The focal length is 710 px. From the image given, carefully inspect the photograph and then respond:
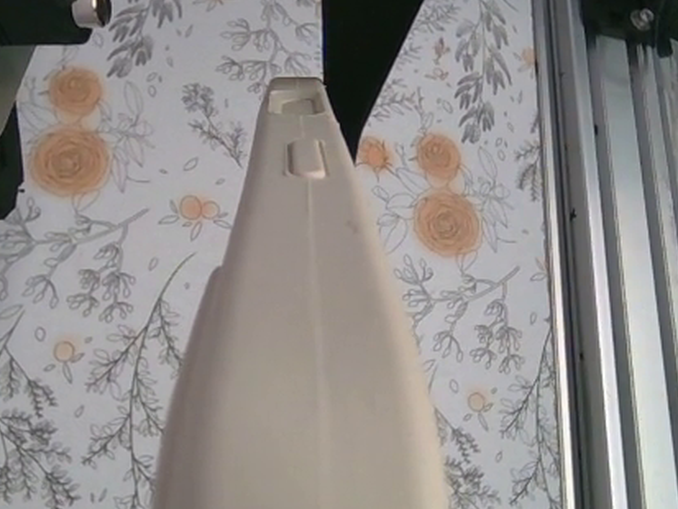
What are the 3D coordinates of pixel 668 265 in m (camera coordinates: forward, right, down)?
(0.429, 0.190, 0.006)

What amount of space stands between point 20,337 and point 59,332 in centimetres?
1.7

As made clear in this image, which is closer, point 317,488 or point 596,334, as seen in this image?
point 317,488

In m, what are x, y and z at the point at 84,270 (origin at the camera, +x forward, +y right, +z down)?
(0.333, -0.122, 0.008)

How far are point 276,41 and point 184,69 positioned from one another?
0.058m

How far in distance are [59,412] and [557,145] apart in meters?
0.316

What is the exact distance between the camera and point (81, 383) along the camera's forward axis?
0.317 metres

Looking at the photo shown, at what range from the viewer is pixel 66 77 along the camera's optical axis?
0.359 meters

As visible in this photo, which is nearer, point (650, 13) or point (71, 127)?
point (71, 127)

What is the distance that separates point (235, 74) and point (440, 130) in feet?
0.404

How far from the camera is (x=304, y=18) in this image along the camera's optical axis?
1.359 feet

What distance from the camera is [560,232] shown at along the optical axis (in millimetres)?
419

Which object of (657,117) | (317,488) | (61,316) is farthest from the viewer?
(657,117)

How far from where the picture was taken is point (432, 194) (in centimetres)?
40.2

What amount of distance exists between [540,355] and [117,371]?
0.219 m

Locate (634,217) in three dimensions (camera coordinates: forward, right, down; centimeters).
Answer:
(43.3, 17.3, -2.2)

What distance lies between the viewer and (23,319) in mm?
317

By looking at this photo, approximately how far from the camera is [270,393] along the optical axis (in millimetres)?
52

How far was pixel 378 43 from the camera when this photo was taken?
0.139 m

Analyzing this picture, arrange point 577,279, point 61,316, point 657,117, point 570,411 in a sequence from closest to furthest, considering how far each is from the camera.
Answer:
point 61,316
point 570,411
point 577,279
point 657,117

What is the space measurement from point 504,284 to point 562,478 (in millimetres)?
101

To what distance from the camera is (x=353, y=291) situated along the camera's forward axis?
0.061 metres

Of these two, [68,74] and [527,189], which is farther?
[527,189]
